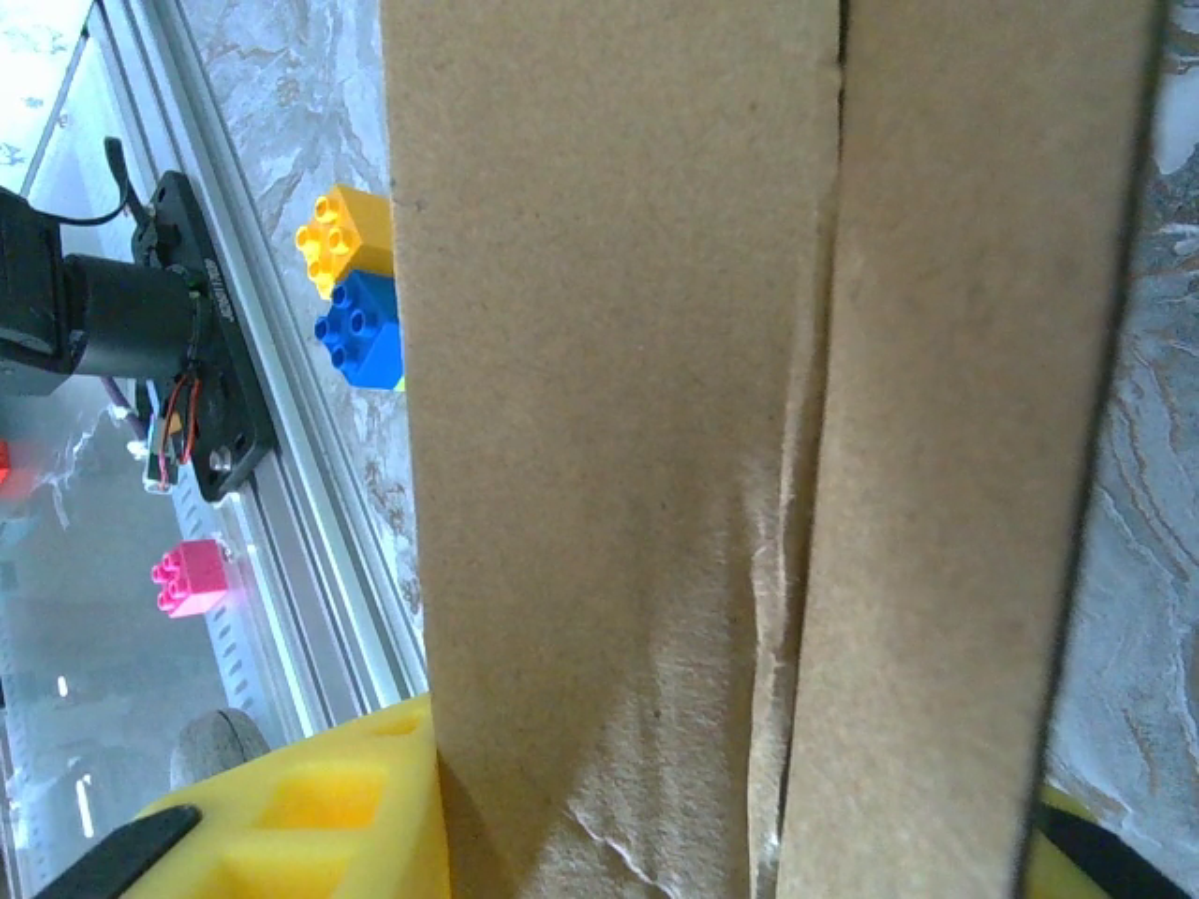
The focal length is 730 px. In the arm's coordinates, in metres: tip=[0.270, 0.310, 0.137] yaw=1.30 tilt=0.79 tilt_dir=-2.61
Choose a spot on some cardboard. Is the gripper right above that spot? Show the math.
Cardboard: pixel (613, 167)
Where the gripper would land: (880, 607)
Error right in the image ≈ 0.024 m (measured in the arm's xy plane; from this camera angle, the point appears left of the landing spot)
Error up in the image ≈ 0.055 m
Image right, in the arm's axes = (cos(yaw), sin(yaw)) = (cos(1.30), sin(1.30)) = (0.267, 0.964)
Image up, in the arm's axes = (-sin(yaw), cos(yaw)) = (-0.964, 0.267)
Move = error right × image right + error up × image up = 0.024 × (0.267, 0.964) + 0.055 × (-0.964, 0.267) = (-0.047, 0.038) m
Target = tip + move = (0.270, 0.310) + (-0.047, 0.038) = (0.223, 0.348) m
Length of the move = √((-0.047)² + 0.038²) = 0.060 m
Lined up (within 0.02 m)? 0.060 ≥ 0.02, so no
